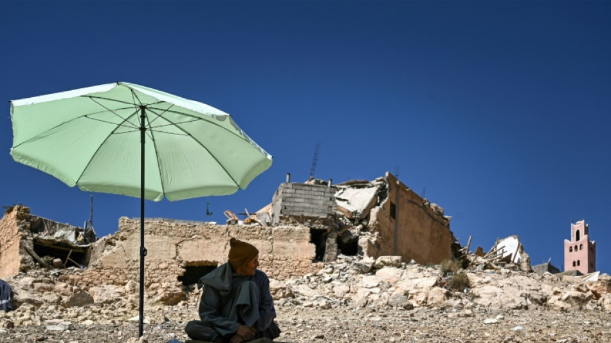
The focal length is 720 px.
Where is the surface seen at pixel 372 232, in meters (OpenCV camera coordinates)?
(2.07, 1.90, 22.42)

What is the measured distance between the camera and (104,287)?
1925cm

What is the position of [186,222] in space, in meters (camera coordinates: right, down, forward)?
(-3.46, 1.47, 20.95)

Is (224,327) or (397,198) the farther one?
(397,198)

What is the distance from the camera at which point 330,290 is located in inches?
701

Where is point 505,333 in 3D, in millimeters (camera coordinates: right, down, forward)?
(2812, 2275, 10133)

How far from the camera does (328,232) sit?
21.5 metres

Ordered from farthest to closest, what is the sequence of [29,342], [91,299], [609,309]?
[91,299], [609,309], [29,342]

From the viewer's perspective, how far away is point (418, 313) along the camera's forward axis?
47.2 ft

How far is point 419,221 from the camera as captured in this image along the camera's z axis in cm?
2567

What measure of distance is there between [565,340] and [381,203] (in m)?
14.2

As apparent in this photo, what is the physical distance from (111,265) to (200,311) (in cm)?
1453

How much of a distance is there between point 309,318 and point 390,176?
1078 cm

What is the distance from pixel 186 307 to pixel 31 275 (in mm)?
4397

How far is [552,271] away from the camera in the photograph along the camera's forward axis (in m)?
32.5

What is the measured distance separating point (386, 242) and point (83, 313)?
1003cm

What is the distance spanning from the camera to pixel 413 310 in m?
15.0

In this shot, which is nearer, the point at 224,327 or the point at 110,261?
the point at 224,327

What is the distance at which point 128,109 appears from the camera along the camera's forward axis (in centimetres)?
779

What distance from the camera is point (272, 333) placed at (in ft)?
19.7

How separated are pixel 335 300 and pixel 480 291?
3.33 m

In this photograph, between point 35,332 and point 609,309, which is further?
point 609,309

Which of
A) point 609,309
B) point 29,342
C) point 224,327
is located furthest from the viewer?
point 609,309
